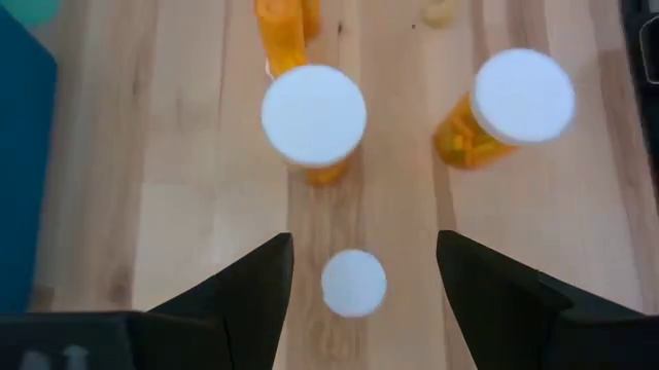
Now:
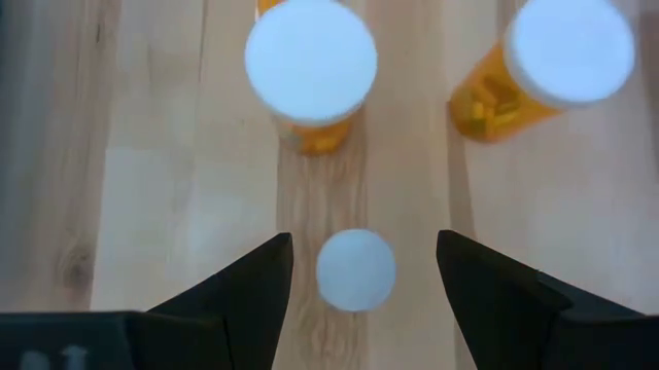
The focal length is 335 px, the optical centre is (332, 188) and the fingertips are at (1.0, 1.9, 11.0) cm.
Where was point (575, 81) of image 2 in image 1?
[527, 124]
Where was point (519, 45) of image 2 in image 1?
[480, 96]
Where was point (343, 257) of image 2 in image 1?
[343, 271]
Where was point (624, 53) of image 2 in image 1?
[566, 101]
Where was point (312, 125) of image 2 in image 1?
[315, 166]
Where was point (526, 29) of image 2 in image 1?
[487, 83]
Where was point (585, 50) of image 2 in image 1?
[535, 99]
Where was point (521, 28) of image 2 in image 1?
[483, 82]
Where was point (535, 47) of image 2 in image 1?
[495, 97]
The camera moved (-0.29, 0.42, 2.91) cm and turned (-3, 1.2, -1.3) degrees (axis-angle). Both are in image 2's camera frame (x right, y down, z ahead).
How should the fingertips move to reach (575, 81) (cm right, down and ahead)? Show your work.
Match in image 1: (527, 124)
Lens distortion: small
With the camera's turn undone = (527, 124) rotated by (3, -1.2, 1.3) degrees = (521, 111)
Shift in x = 521 − 575 = -54 px
Pixels from centre = 521 − 332 = 189 px
Depth = (focal length × move right − pixels from centre × move ahead) / shift = (335 × (-0.29) − 189 × 2.91) / (-54) = (-97.15 − 549.99) / (-54) = -647.14 / (-54) = 12.0 cm
Right of the camera = (x − centre x) × depth / focal length = (575 − 332) × 12.0 / 335 = 8.7 cm
Down from the camera = (y − centre y) × depth / focal length = (81 − 188) × 12.0 / 335 = -3.8 cm
From the fingertips = (right, down, depth) − fingertips = (8.7, -3.8, 12.0) − (1.0, 1.9, 11.0) = (7.7, -5.7, 1.0) cm
Between the fingers? no
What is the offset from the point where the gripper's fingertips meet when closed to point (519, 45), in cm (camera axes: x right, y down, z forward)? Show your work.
Match in image 1: (480, 96)
Lens distortion: small
With the camera's turn undone = (480, 96) rotated by (3, -1.2, 1.3) degrees = (476, 81)
Shift in x = 476 − 519 = -43 px
Pixels from centre = 476 − 332 = 144 px
Depth = (focal length × move right − pixels from centre × move ahead) / shift = (335 × (-0.29) − 144 × 2.91) / (-43) = (-97.15 − 419.04) / (-43) = -516.19 / (-43) = 12.0 cm
Right of the camera = (x − centre x) × depth / focal length = (519 − 332) × 12.0 / 335 = 6.7 cm
Down from the camera = (y − centre y) × depth / focal length = (45 − 188) × 12.0 / 335 = -5.1 cm
From the fingertips = (right, down, depth) − fingertips = (6.7, -5.1, 12.0) − (1.0, 1.9, 11.0) = (5.7, -7.0, 1.0) cm
Between the fingers? no
